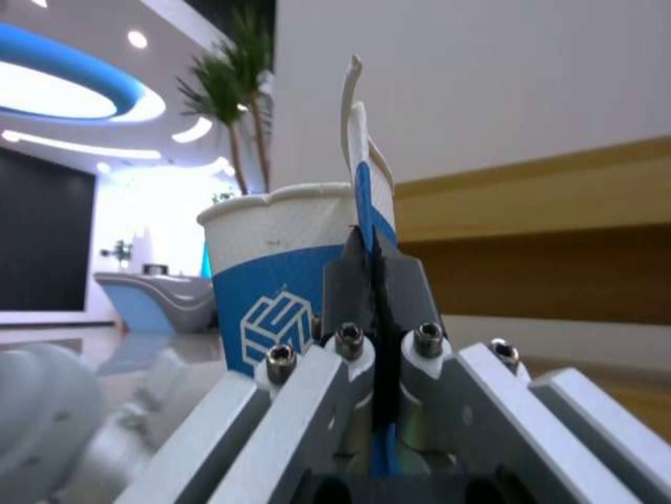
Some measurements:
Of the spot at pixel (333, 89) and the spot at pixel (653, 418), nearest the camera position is the spot at pixel (653, 418).
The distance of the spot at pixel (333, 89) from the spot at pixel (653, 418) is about 137.4 cm.
